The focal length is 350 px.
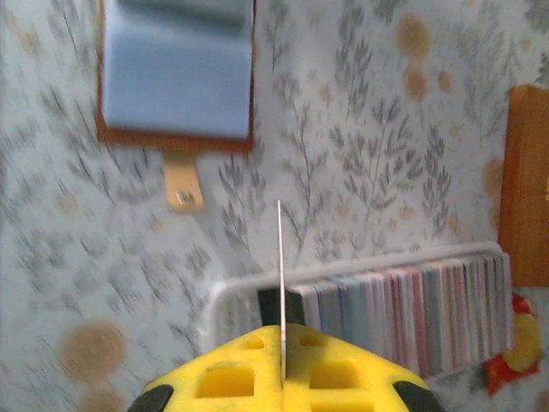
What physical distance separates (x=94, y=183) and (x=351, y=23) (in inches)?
9.40

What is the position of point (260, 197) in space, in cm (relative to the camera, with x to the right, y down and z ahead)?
(-1.0, -0.6, 26.9)

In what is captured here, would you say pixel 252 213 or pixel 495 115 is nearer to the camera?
pixel 252 213

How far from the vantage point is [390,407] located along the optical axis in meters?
0.056

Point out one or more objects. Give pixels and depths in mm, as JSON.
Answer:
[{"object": "white tray", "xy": [222, 304], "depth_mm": 258}, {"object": "holder", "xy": [177, 73], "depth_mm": 235}]

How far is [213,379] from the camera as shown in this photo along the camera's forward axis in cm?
7.1

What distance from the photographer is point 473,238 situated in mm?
358

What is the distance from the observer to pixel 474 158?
1.168 ft

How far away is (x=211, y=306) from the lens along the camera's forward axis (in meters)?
0.255

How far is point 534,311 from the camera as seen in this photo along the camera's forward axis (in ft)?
1.311

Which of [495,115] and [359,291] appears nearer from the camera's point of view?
[359,291]

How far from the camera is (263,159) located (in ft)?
0.883

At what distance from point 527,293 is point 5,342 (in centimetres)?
48.5

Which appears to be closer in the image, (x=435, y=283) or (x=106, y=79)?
(x=106, y=79)

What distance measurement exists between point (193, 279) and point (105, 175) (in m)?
0.091

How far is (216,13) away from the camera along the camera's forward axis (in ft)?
0.794

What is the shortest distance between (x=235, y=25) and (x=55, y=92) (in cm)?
12.6

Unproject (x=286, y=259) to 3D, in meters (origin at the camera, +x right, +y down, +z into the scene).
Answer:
(0.009, 0.042, 0.278)
